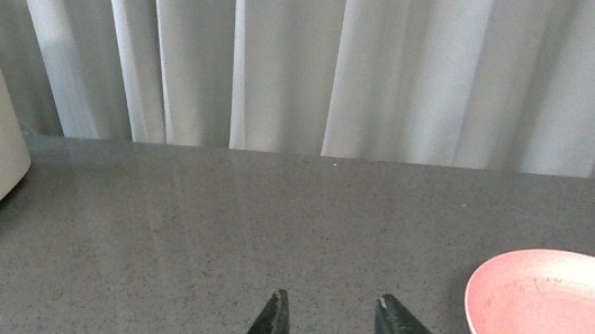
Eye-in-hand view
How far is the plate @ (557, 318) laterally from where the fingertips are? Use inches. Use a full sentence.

For the fingers to line up with the plate @ (557, 318), the hand should shift 9.7 in to the right.

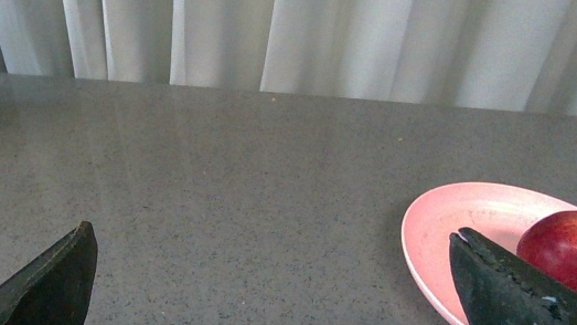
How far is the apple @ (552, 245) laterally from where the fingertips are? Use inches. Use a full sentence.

For the fingers to line up with the apple @ (552, 245), the hand should shift 9.9 in to the right.

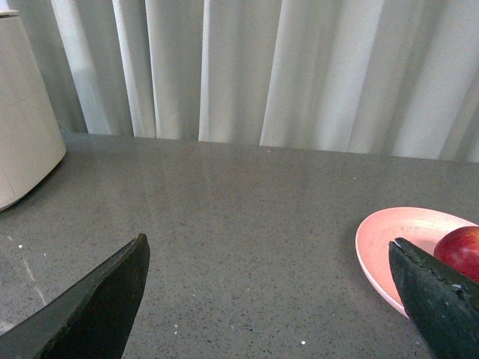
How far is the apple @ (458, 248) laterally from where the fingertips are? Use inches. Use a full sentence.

For the fingers to line up with the apple @ (458, 248), the hand should shift 9.9 in to the right.

